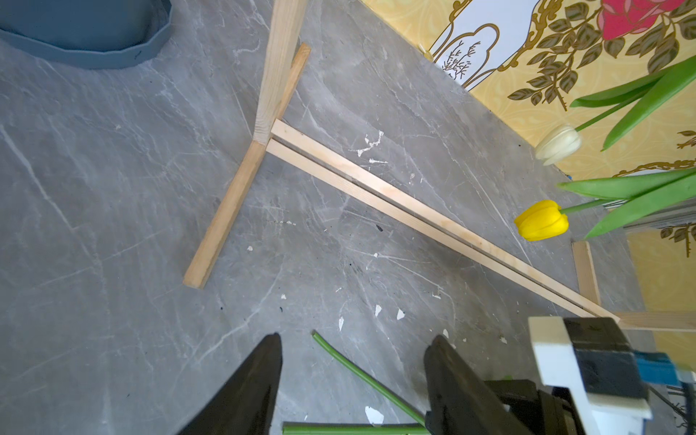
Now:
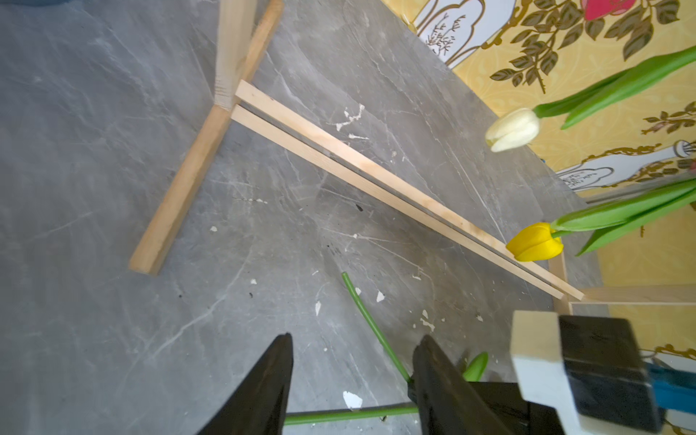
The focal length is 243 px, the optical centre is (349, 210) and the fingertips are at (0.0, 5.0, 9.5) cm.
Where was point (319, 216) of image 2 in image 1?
[342, 236]
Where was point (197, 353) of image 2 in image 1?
[235, 361]
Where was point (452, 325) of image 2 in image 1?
[474, 346]
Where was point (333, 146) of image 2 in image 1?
[355, 173]
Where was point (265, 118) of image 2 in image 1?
[295, 149]
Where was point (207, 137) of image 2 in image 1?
[247, 168]
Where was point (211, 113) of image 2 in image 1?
[250, 148]
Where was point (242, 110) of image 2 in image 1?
[275, 143]
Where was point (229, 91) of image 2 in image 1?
[266, 129]
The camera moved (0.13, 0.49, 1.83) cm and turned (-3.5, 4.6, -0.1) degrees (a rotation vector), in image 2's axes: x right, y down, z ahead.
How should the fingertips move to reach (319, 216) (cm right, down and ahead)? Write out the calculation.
Same point in image 1: (342, 236)
Lens distortion: small
Without the rotation = (342, 236) rotated by (3.5, -4.6, 0.1) degrees = (322, 221)
Shift in y = 221 - 216 = 5 px, too small to triangulate
Depth by eye: about 24.1 cm
Right of the camera = (x - centre x) * depth / focal length = (319 - 349) * 24.1 / 243 = -3.0 cm
Down from the camera = (y - centre y) * depth / focal length = (216 - 210) * 24.1 / 243 = 0.6 cm
Offset = (right, down, depth) - fingertips = (-3.0, 0.6, 24.1) - (0.0, 5.0, 9.5) = (-3.0, -4.4, 14.6) cm
Would the fingertips close on that exact spot? no
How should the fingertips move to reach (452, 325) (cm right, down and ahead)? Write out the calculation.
Same point in image 1: (474, 346)
Lens distortion: small
Without the rotation = (474, 346) rotated by (3.5, -4.6, 0.1) degrees = (447, 323)
Shift in x = 447 - 452 = -5 px, too small to triangulate
Depth by eye: about 29.8 cm
Right of the camera: about 12.6 cm
Down from the camera: about 13.2 cm
Offset = (right, down, depth) - fingertips = (12.6, 13.2, 29.8) - (0.0, 5.0, 9.5) = (12.6, 8.2, 20.3) cm
Would the fingertips close on that exact spot? no
